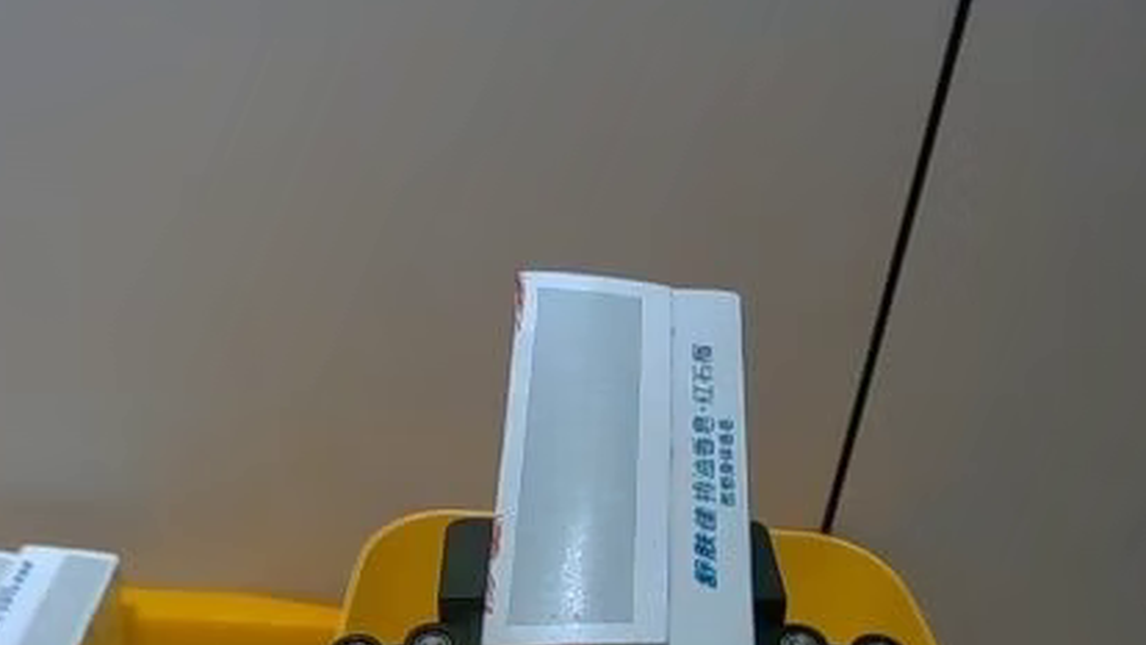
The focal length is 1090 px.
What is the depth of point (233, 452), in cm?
40.2
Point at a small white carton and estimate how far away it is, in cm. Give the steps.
Position in the image: (621, 568)
Endpoints: (498, 533), (746, 524)
Size in the image = sqrt((746 - 498)^2 + (533 - 524)^2) = 248 px
True size: about 3.4 cm
Depth = focal length * true size / size in the image = 1090 * 3.4 / 248 = 14.9 cm
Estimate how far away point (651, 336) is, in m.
0.16
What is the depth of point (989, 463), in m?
0.40
